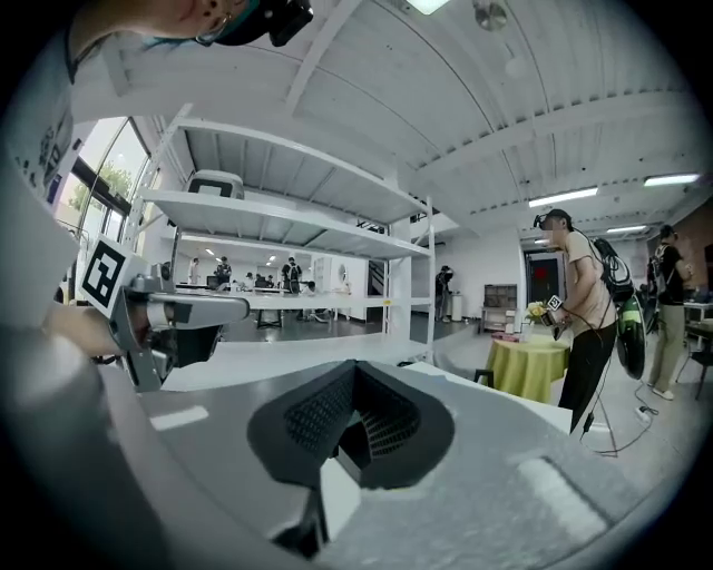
From where the picture was taken, pixel <216, 304> is about fourteen centimetres away.
Looking at pixel <487, 214> and pixel <344, 188>, the camera sits closer to pixel <344, 188>.
The camera depth at pixel <403, 216> is one hundred sixty-three centimetres.
From the viewpoint of this photo, pixel <261, 193> is one hundred nineteen centimetres away.
The actual distance between pixel <388, 160> and pixel <261, 193> is close to one hundred sixty-one centimetres.
From the lens, pixel <302, 165> is about ninety-two centimetres away.
